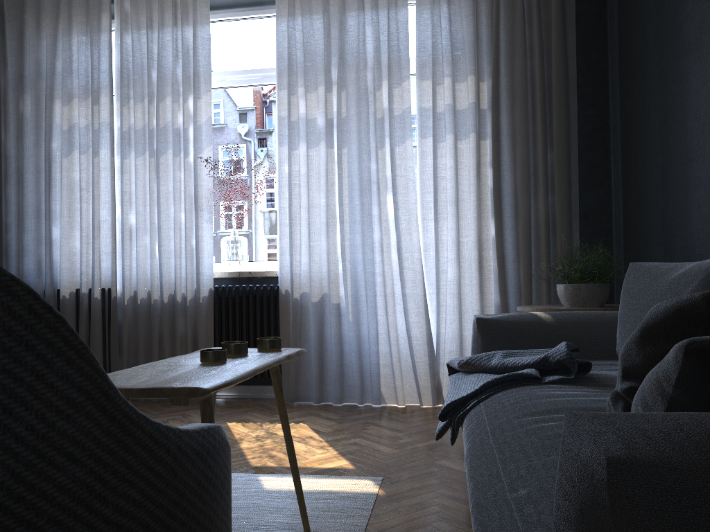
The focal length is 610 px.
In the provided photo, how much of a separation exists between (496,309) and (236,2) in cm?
276

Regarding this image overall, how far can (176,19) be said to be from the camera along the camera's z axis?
13.1 ft

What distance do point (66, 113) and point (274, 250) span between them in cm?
165

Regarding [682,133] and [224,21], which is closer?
[682,133]

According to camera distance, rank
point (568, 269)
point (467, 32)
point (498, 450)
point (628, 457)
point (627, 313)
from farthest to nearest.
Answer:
point (467, 32)
point (568, 269)
point (627, 313)
point (498, 450)
point (628, 457)

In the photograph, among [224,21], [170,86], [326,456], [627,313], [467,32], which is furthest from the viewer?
[224,21]

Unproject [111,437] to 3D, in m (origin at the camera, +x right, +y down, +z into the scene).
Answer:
(-0.21, 0.14, 0.52)

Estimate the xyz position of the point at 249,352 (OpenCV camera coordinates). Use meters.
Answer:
(-0.29, 0.21, 1.71)

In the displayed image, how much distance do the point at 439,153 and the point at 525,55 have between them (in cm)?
75

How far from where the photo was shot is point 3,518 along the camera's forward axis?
1.51 ft

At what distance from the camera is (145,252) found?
4.00 meters

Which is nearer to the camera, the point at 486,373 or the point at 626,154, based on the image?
the point at 486,373

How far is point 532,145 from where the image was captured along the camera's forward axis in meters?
3.65

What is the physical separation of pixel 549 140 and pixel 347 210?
1272mm

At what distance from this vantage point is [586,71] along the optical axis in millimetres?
3783

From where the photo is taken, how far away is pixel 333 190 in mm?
3787

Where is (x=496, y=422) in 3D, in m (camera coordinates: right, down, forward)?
(0.36, 0.37, 1.55)

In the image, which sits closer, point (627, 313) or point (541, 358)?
point (541, 358)

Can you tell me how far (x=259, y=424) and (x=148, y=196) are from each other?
5.70ft

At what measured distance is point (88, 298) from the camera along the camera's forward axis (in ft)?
13.5

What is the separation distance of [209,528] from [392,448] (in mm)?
2167

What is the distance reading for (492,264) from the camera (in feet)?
12.0

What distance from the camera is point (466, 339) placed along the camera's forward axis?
366 centimetres
